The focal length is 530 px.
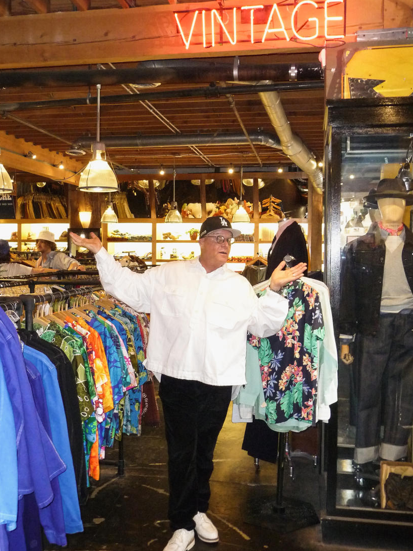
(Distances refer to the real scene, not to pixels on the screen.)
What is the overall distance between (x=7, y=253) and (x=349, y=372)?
4140 millimetres

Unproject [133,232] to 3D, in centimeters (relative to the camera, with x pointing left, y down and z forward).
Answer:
(173, -103, 1263)

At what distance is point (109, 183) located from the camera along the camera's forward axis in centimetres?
480

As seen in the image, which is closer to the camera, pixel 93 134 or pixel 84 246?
pixel 84 246

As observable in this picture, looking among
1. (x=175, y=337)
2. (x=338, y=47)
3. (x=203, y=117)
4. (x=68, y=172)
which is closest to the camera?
(x=175, y=337)

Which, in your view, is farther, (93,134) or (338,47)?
(93,134)

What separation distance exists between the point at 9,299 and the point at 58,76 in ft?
8.48

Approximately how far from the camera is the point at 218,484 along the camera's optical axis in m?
3.73

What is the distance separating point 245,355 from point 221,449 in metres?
1.84

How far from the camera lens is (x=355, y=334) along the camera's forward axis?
10.5 ft

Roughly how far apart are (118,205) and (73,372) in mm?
9995

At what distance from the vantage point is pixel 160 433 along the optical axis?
4690 millimetres

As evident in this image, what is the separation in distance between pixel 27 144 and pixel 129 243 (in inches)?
150

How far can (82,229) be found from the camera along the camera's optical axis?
11844 mm

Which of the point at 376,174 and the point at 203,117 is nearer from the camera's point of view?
the point at 376,174

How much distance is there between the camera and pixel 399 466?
317cm

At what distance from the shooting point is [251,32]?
3812 millimetres

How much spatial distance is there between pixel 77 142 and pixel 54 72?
4017 millimetres

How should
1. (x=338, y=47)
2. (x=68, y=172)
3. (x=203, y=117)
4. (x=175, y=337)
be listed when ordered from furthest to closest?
(x=68, y=172)
(x=203, y=117)
(x=338, y=47)
(x=175, y=337)

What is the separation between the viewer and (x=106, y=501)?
3.43m

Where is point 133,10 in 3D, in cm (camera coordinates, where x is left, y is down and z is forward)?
(56, -202, 404)

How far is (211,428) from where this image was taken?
2864 mm

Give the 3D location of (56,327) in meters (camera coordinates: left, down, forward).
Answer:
(0.81, 0.28, 2.87)
